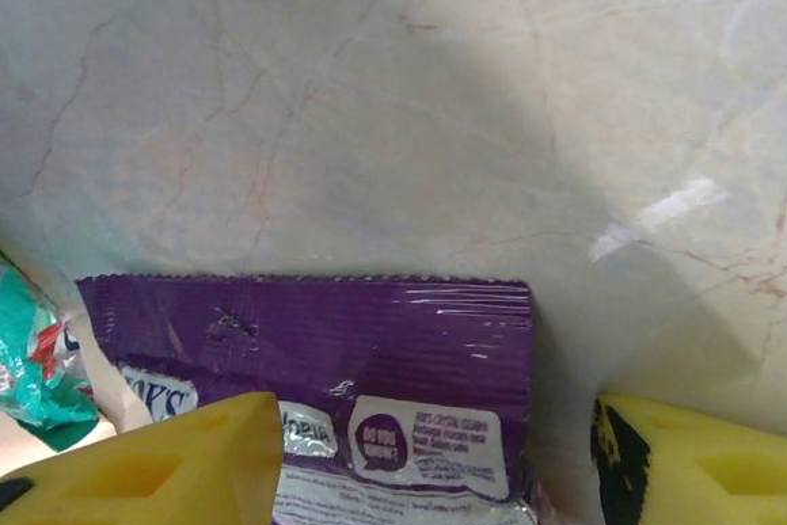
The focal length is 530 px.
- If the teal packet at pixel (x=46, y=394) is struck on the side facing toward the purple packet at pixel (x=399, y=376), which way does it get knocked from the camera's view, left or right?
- left
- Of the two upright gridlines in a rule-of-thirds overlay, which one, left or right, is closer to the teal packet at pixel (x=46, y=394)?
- left
